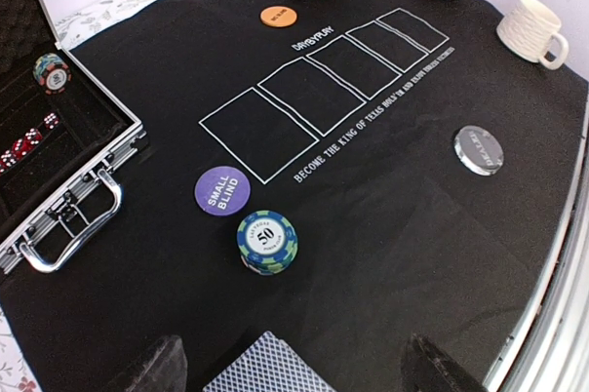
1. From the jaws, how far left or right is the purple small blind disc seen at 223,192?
60 millimeters to the left or so.
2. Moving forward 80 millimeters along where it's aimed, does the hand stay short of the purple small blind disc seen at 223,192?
yes
